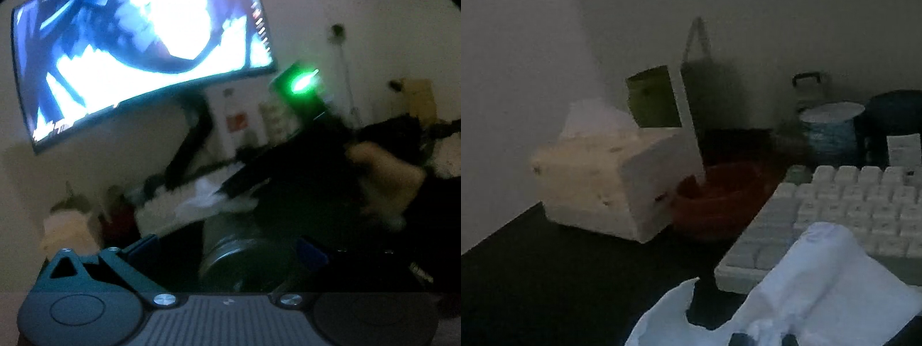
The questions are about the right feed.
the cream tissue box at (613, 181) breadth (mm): 93
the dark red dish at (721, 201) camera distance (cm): 41.3
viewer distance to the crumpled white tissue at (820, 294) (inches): 6.0
